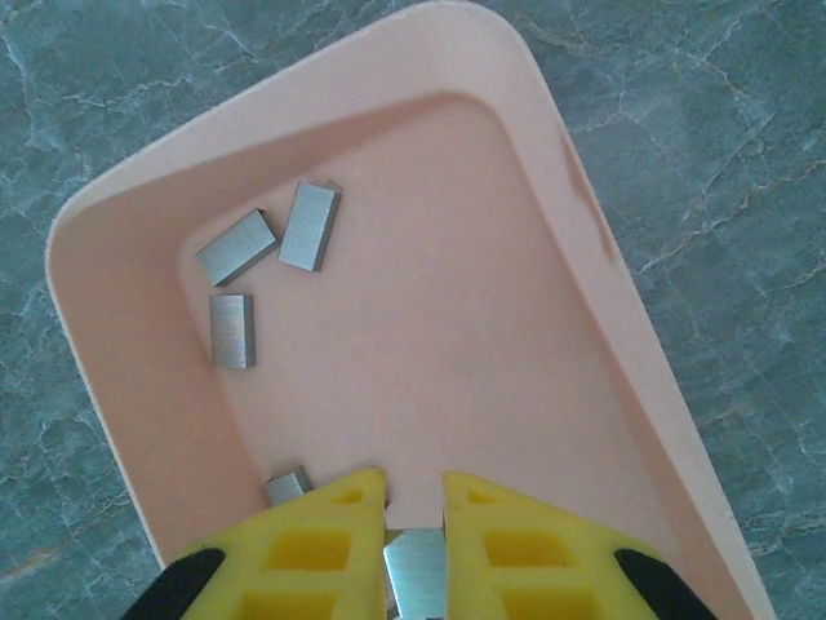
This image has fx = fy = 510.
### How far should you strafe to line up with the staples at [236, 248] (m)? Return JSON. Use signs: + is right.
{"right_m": -0.059}

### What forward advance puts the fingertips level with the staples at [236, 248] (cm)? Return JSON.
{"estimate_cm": 8.6}

